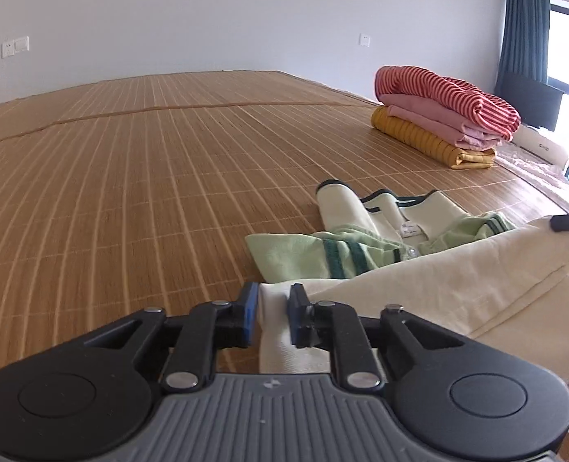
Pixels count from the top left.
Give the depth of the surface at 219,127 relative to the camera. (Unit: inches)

20.9 in or so.

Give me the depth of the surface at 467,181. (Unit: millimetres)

Approximately 444 mm.

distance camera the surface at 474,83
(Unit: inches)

It's roughly 85.6 in from the lens.

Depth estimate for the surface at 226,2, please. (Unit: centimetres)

The camera is 120.5 cm from the surface at 226,2.

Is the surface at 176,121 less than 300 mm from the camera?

No

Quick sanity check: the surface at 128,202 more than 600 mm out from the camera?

No

